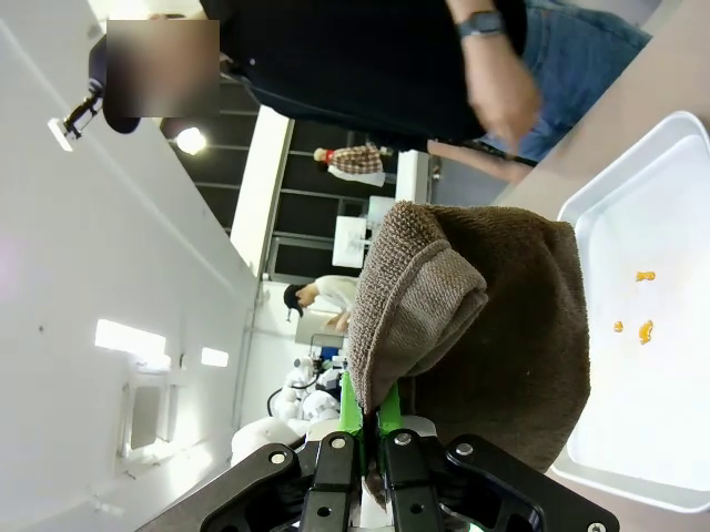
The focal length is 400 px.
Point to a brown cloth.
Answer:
[488,321]

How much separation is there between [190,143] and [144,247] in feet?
8.051

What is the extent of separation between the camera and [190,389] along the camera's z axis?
3.720 metres

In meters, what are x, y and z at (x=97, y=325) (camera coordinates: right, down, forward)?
(-1.581, 0.305, 2.118)

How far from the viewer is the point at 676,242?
306 millimetres

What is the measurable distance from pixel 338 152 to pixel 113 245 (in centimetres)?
355.3

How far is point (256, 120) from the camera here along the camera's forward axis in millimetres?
6804

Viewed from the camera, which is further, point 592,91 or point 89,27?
point 89,27

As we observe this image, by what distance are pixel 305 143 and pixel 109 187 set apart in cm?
539.4

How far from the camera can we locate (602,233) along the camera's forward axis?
44.1 cm

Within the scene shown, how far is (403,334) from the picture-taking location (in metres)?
0.119

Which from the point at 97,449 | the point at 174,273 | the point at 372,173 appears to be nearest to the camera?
the point at 97,449

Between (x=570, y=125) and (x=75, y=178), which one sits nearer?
(x=570, y=125)

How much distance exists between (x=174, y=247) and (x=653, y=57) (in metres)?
3.464

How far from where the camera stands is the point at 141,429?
2666 mm

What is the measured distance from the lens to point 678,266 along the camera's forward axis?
0.988 feet

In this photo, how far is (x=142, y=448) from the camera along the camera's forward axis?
2.667m

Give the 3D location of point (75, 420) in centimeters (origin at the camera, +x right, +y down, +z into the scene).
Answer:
(-161.6, 83.9, 184.0)
